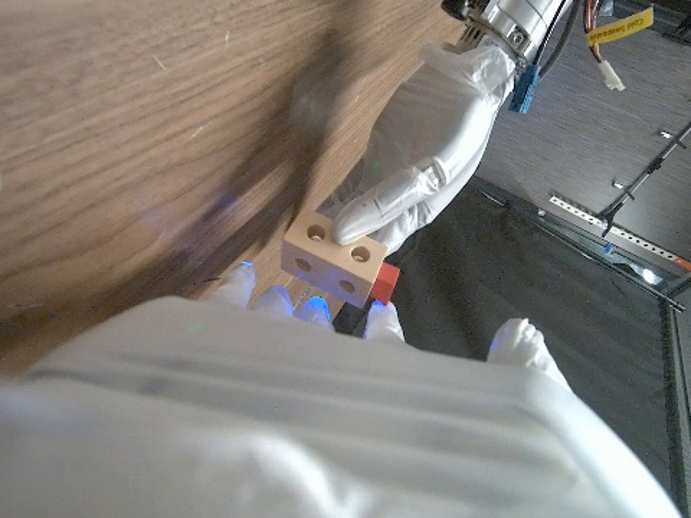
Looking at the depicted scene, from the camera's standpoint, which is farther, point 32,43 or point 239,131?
point 239,131

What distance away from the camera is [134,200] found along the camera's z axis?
0.529 feet

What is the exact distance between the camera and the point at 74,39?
0.11 metres

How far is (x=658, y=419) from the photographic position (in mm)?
738

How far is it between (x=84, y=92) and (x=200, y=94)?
0.05m

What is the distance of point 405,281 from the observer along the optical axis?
0.85m

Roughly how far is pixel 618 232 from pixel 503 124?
945 mm

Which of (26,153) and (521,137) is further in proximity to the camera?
(521,137)

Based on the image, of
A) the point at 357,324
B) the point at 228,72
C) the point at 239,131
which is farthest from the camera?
the point at 357,324

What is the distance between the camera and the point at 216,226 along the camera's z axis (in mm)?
225

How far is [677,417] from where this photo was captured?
74.9 centimetres

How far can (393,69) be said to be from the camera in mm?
390

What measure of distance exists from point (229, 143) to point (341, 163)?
189 millimetres

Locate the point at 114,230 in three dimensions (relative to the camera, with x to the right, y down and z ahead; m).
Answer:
(-0.112, -0.012, 0.159)

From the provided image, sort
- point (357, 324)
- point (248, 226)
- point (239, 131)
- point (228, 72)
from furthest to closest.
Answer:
point (357, 324) > point (248, 226) > point (239, 131) > point (228, 72)

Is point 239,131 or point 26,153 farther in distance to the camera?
point 239,131

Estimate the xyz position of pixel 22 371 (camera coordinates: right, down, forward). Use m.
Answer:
(-0.148, 0.048, 0.148)

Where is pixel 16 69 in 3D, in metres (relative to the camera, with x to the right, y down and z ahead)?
(-0.104, -0.055, 0.105)

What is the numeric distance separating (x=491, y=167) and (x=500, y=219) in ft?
4.21

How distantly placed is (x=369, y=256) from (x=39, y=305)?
0.575ft

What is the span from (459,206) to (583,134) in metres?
1.27

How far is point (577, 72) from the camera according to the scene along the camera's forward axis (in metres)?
1.64

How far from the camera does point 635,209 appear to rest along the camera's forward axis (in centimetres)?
183.0
